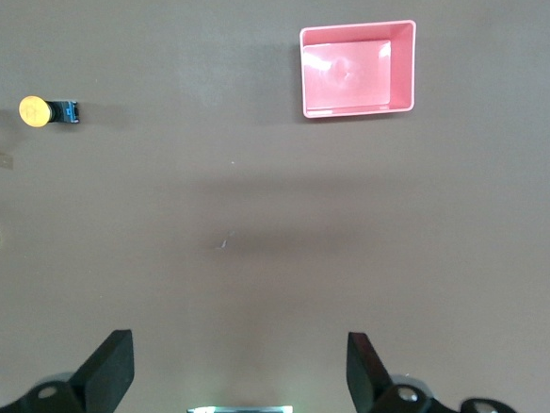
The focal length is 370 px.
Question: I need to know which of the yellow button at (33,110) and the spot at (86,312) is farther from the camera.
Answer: the spot at (86,312)

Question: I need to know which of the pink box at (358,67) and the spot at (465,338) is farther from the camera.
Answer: the spot at (465,338)

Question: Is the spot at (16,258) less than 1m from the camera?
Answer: yep

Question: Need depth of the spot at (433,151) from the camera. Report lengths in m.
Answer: 0.563m

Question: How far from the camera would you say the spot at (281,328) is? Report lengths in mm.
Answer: 630mm

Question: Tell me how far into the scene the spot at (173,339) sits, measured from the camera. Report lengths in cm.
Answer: 62.9cm

